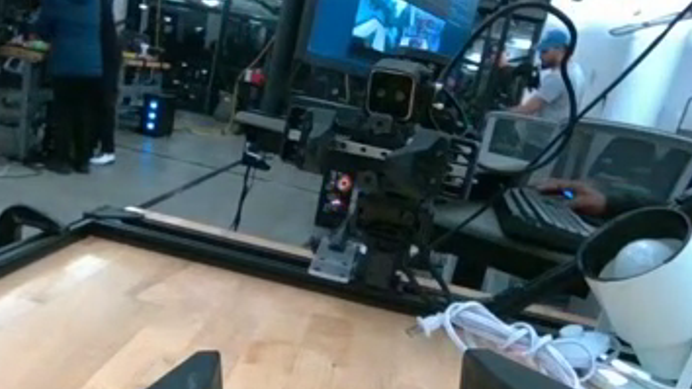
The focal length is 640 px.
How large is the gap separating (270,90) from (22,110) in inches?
144.03

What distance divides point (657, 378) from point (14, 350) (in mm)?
632

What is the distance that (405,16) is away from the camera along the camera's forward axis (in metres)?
1.410

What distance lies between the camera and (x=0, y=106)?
435.4 centimetres

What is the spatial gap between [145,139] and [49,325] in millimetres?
5304

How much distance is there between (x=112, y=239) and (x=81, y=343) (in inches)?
11.59

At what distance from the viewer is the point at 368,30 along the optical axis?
130.5 cm

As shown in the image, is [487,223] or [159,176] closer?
[487,223]

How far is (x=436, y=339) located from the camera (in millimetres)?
697

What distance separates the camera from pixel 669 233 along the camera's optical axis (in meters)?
0.672

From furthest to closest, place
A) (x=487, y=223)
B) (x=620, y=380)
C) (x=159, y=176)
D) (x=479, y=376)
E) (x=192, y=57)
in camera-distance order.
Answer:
(x=192, y=57) → (x=159, y=176) → (x=487, y=223) → (x=620, y=380) → (x=479, y=376)

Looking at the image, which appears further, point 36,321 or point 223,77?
point 223,77

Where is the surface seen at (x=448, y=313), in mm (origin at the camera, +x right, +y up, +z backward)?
(107, -127, -674)

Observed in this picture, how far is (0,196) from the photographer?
363.1 centimetres

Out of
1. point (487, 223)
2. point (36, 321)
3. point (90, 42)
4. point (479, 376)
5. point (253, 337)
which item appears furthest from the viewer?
point (90, 42)

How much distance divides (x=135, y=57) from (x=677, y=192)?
431.5cm

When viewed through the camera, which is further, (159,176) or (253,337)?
(159,176)

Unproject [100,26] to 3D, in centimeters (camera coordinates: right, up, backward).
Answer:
(-154.2, 105.2, -395.3)

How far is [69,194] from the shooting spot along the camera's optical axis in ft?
13.082

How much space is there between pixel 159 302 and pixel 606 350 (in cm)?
48.9

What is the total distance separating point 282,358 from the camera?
1.840 feet

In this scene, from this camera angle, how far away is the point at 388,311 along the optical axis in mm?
749

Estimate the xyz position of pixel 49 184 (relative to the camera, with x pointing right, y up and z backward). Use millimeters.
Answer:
(-1989, 71, -4099)
